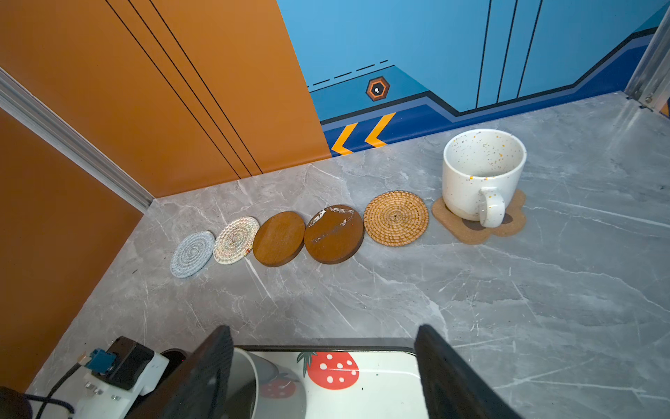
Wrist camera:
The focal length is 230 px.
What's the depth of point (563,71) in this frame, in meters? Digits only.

0.427

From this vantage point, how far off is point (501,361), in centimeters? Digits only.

25.2

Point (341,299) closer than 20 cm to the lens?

No.

